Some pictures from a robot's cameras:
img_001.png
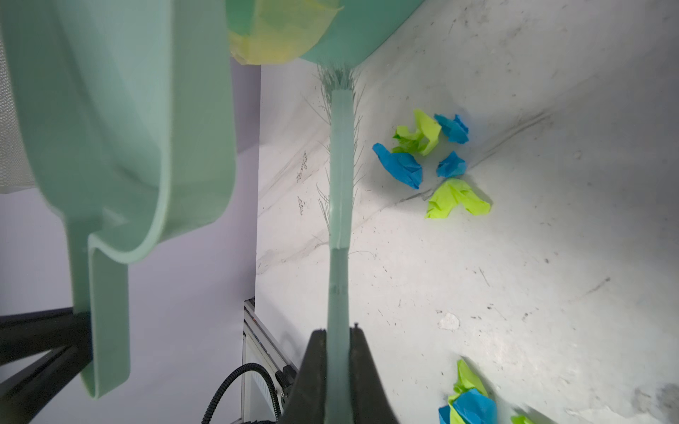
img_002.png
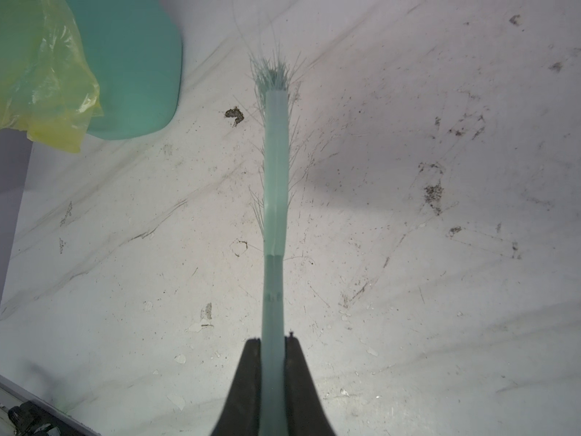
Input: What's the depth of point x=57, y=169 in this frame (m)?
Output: 0.449 metres
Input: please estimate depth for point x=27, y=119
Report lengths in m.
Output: 0.215 metres
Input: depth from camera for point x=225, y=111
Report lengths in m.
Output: 0.336 metres
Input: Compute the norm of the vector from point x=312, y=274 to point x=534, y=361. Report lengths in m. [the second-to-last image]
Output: 0.249 metres
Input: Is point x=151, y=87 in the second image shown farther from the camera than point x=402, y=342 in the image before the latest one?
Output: Yes
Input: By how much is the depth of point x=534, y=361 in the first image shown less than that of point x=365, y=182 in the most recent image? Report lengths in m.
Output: 0.119 metres
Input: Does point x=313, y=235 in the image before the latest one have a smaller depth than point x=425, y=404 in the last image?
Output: No
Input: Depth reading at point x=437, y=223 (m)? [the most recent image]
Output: 0.243 metres
